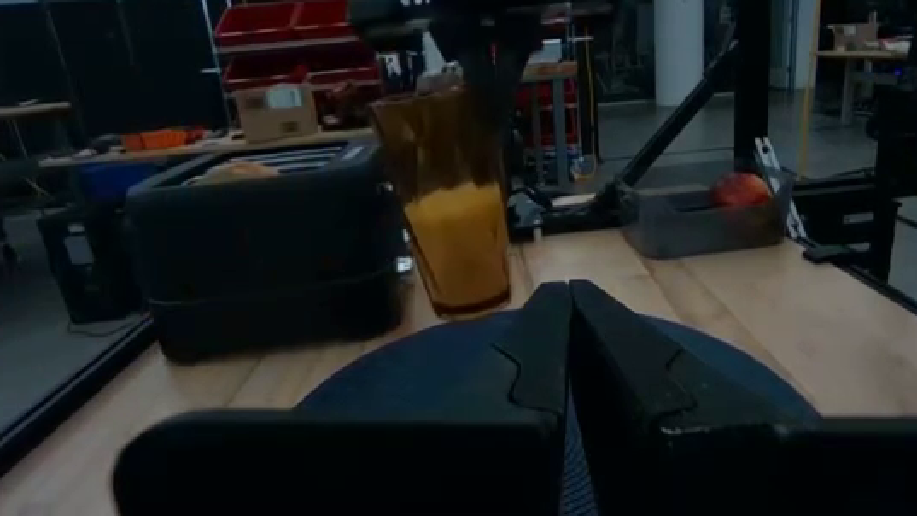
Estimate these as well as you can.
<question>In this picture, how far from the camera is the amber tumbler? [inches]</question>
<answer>about 14.2 inches</answer>
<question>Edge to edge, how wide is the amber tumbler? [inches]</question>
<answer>about 2.8 inches</answer>
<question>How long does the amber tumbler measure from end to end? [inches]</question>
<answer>about 6.2 inches</answer>
